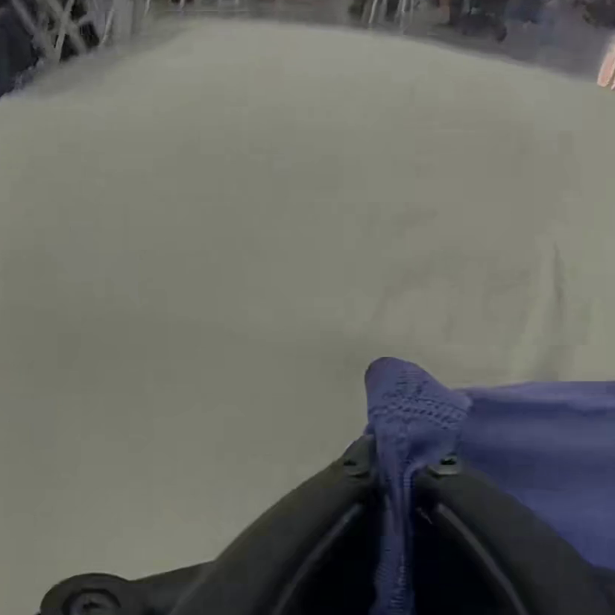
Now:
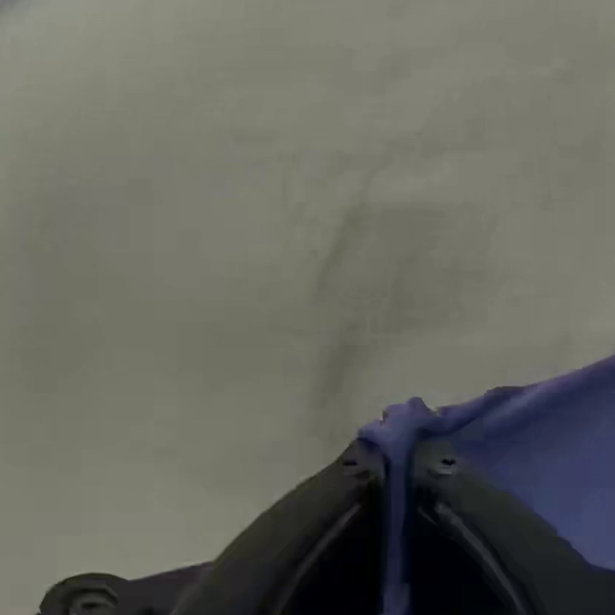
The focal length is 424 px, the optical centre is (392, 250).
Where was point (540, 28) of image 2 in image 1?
[524, 200]
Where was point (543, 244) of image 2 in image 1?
[513, 351]
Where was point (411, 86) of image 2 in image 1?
[434, 242]
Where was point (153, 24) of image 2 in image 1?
[236, 149]
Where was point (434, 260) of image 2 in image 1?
[448, 356]
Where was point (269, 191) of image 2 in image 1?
[345, 303]
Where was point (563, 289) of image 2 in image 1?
[523, 378]
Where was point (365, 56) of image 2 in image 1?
[403, 214]
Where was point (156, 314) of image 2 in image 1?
[272, 370]
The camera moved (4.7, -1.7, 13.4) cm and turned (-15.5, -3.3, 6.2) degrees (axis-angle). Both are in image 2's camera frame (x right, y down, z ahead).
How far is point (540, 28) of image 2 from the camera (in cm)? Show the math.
Same point in image 1: (524, 200)
Lens distortion: too large to triangulate
Depth ≈ 33.7 cm
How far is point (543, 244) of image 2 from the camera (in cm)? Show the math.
Same point in image 1: (513, 351)
Lens distortion: too large to triangulate
Depth ≈ 20.4 cm
